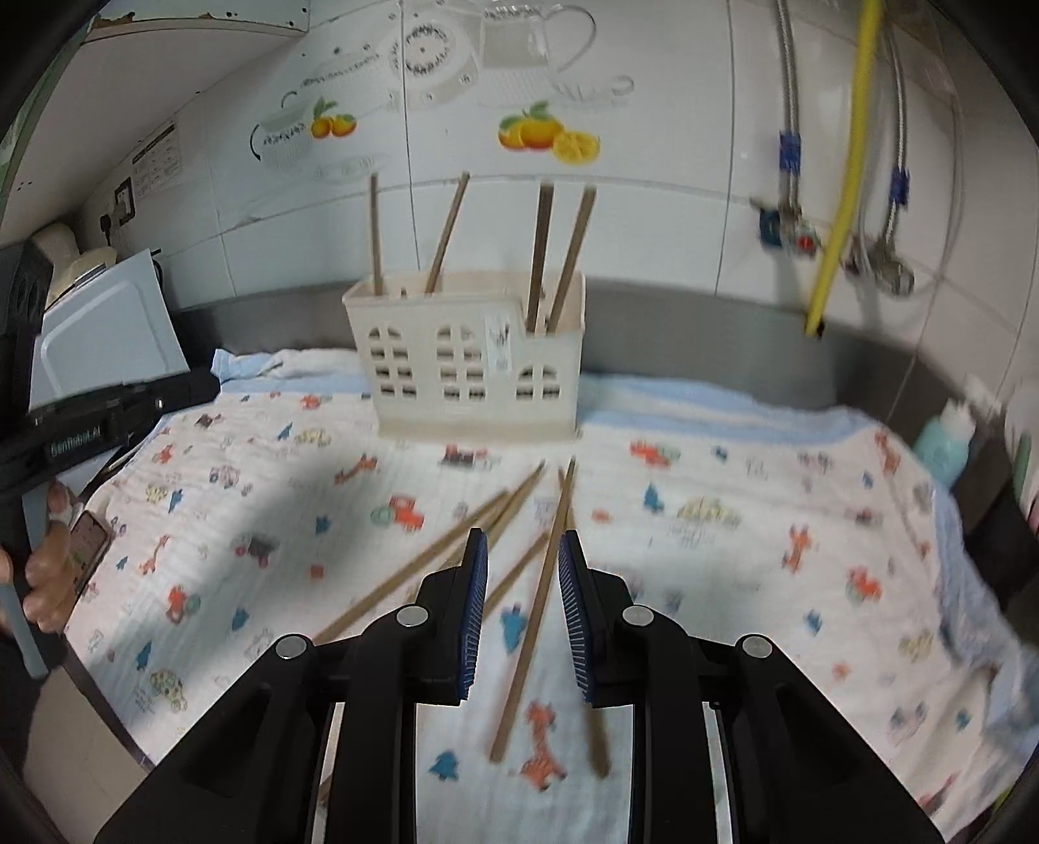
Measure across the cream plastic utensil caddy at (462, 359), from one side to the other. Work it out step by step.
Real span ≈ 15.1 cm
Edges: (462, 438), (464, 271)
Span in pixels = √((464 − 462)² + (438 − 271)²) = 167 px
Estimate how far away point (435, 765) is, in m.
0.162
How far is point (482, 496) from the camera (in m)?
0.316
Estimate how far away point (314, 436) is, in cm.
38.2
